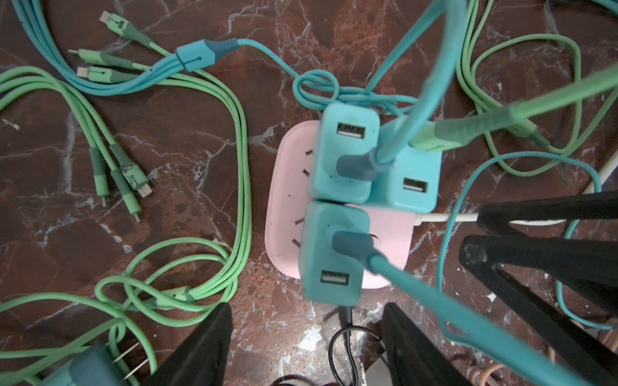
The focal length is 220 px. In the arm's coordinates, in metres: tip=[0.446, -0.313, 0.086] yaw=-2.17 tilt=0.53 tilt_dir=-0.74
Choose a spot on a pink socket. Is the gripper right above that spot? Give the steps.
Pink socket: at (287, 187)
Spot straight below the gripper: (299, 282)
Offset right in the picture ≈ -0.008 m
Offset up in the picture ≈ 0.056 m
Picture right, in the arm's axes = (cos(yaw), sin(yaw)) = (cos(-2.17), sin(-2.17)) = (-0.564, -0.826)
Picture up, in the arm's axes = (-sin(yaw), cos(yaw)) = (0.826, -0.564)
Move = offset right × picture right + offset up × picture up = -0.008 × (-0.564, -0.826) + 0.056 × (0.826, -0.564) = (0.051, -0.025) m
New position = tip + move = (0.446, -0.313) + (0.051, -0.025) = (0.497, -0.338) m
Length of the move = √(0.051² + (-0.025)²) = 0.057 m
Lined up (within 0.02 m)? 0.057 ≥ 0.02, so no
